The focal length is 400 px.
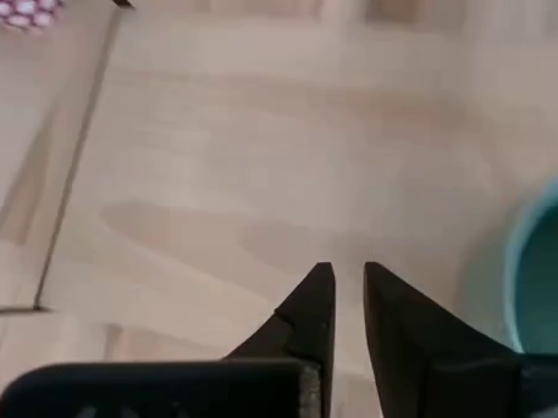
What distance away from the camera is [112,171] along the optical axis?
249 millimetres

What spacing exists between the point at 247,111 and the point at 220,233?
0.242 feet

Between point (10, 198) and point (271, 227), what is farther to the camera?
point (10, 198)

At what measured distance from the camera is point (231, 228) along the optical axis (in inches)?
8.89

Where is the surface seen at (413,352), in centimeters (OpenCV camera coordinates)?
(2.2, 2.4, 6.4)

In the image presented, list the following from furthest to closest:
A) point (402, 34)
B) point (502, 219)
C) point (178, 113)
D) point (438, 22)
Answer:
point (438, 22)
point (178, 113)
point (402, 34)
point (502, 219)

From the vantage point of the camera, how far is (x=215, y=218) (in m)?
0.23

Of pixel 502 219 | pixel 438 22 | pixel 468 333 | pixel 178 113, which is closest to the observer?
pixel 468 333

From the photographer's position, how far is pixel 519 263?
0.19 meters

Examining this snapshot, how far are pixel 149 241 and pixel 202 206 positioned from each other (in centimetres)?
3.7

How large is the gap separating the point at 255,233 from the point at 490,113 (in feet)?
0.47

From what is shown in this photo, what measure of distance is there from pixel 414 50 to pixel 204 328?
196 millimetres

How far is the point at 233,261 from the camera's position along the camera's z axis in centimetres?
22.2

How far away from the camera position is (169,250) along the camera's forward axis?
0.759 ft

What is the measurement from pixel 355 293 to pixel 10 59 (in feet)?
1.10

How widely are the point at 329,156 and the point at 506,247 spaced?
4.11 inches

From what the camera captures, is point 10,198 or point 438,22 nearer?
point 438,22

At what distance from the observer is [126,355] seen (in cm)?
27.3

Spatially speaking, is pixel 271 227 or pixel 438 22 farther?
pixel 438 22

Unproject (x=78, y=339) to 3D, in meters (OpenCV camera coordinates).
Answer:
(-0.137, 0.090, 0.282)

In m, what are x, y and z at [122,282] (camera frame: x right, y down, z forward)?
(-0.089, 0.042, 0.234)

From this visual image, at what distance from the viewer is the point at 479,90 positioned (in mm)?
210

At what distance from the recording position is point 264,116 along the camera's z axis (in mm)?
235
